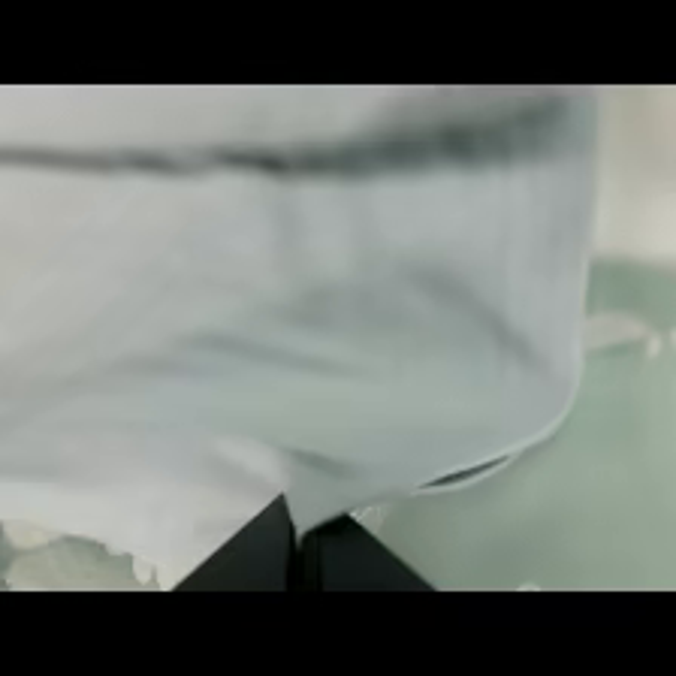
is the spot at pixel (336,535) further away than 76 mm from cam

Yes.

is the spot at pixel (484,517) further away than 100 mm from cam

Yes.

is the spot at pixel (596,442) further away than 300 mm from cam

No.

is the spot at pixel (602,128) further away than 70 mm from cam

Yes.

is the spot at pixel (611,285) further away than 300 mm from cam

No.

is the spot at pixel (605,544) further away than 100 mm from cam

Yes.

